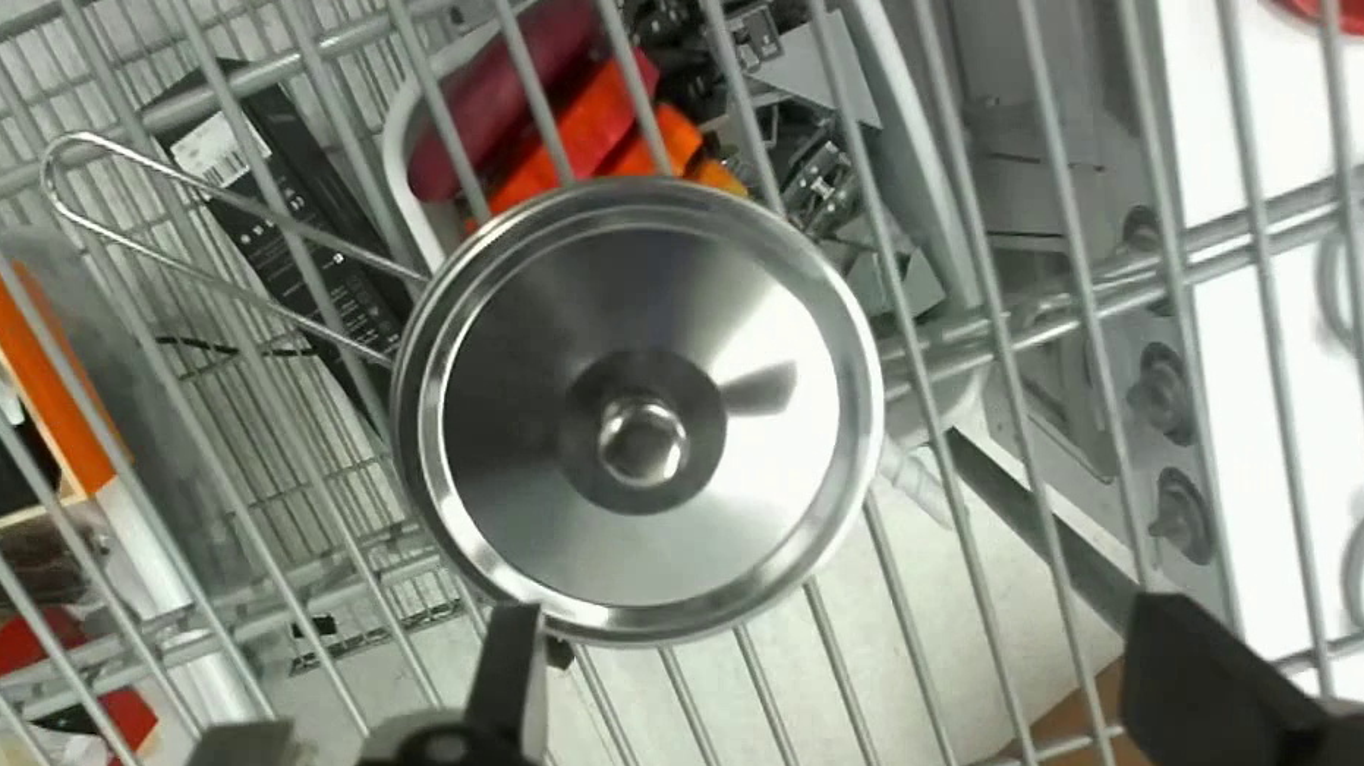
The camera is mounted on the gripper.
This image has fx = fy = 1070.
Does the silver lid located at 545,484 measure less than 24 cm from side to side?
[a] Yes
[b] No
a
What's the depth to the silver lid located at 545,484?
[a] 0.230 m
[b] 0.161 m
a
